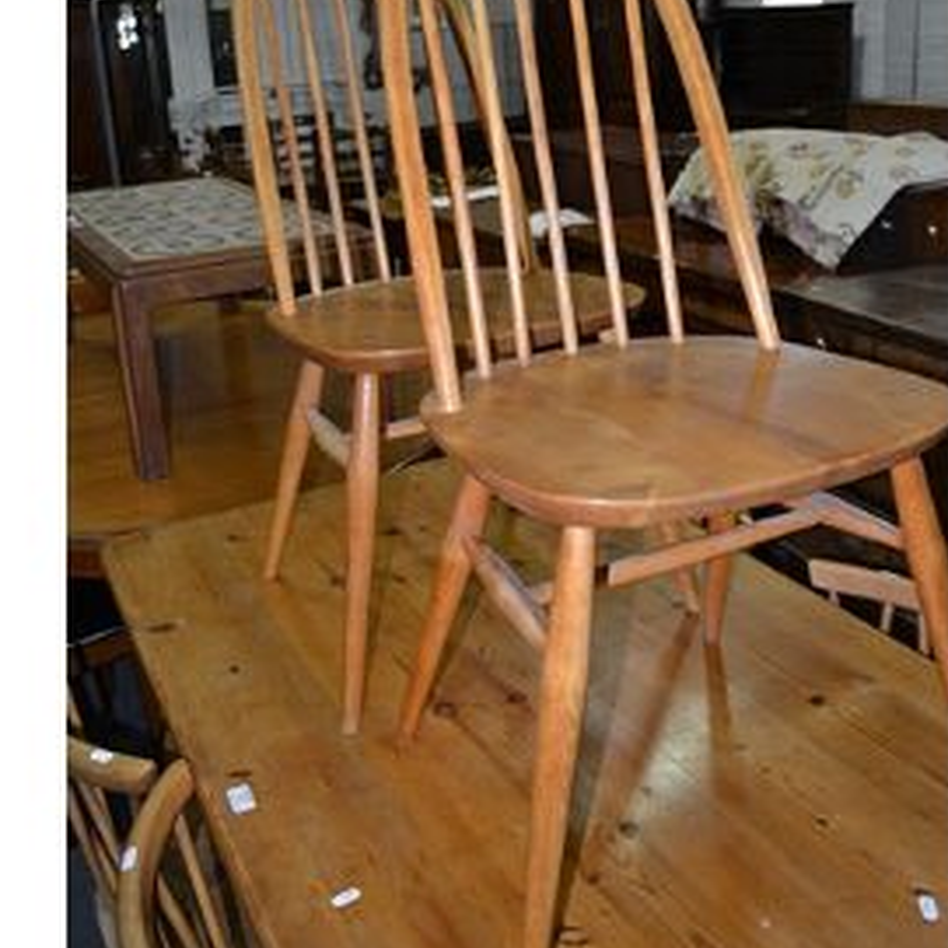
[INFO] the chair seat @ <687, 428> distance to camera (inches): 49.9
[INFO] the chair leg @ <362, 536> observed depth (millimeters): 1539
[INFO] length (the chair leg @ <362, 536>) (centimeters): 35.5
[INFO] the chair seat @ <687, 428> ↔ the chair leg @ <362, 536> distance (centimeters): 41.6
